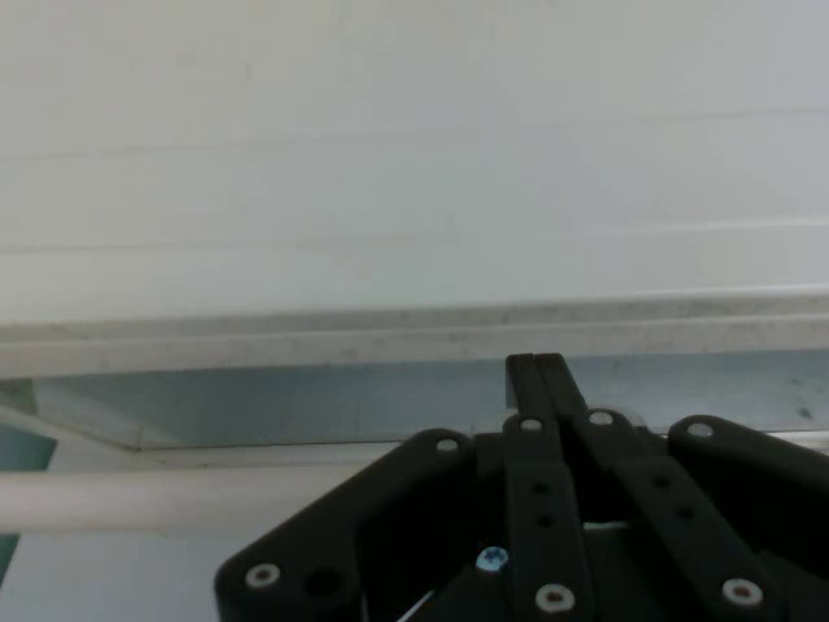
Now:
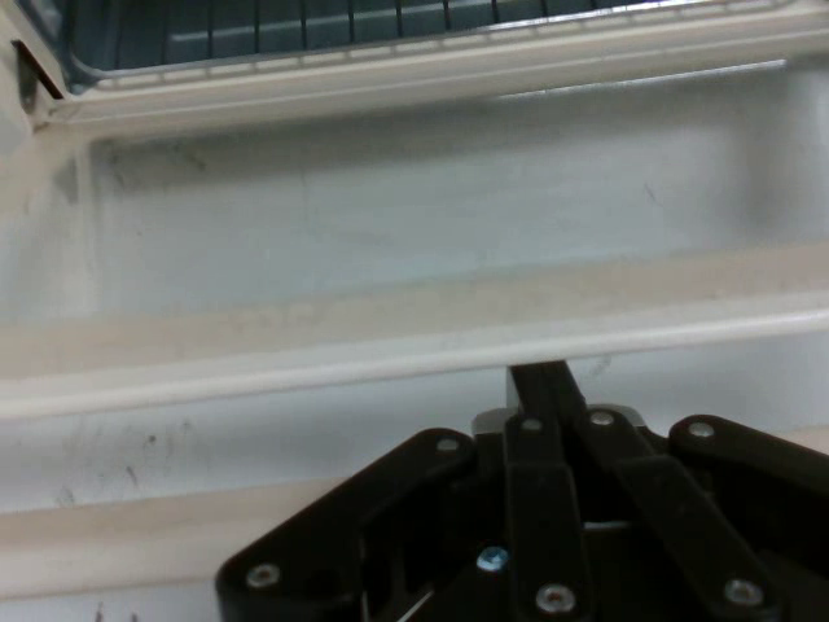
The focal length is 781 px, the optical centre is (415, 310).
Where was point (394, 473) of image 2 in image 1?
on the gripper
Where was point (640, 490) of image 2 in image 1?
on the gripper
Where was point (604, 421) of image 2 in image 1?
on the gripper
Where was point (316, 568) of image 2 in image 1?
on the gripper
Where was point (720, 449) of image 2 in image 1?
on the gripper
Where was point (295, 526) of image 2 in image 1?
on the gripper
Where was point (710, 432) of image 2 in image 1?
on the gripper
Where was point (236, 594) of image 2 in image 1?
on the gripper
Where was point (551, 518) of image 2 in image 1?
on the gripper
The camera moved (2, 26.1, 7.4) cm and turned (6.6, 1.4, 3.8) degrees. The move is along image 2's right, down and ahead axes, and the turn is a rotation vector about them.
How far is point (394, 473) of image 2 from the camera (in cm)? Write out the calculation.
In image 1: it moves with the camera, so can't triangulate
Depth by eye ~ 13.3 cm
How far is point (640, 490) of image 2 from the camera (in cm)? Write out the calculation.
In image 1: it moves with the camera, so can't triangulate
Depth by eye ~ 11.6 cm
